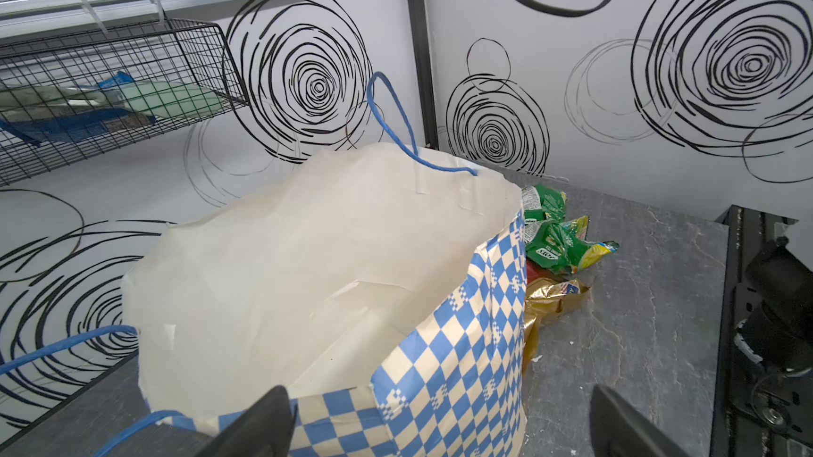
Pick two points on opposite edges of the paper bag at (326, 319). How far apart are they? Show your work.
True size ≈ 28.3 cm
Edges: (124, 319), (522, 319)
Size in pixels = 522 - 124 = 398 px
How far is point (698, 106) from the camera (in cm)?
56.2
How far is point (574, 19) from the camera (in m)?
0.611
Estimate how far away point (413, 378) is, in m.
0.153
